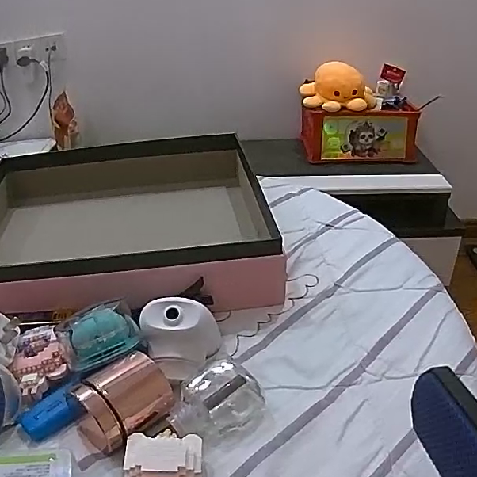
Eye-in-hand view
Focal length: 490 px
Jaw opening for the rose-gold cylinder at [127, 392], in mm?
42 millimeters.
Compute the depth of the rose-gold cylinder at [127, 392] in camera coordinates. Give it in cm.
27.2 centimeters.
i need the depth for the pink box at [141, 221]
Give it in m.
0.503 meters.
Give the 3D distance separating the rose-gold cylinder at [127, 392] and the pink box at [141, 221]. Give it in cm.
25.4 centimeters.
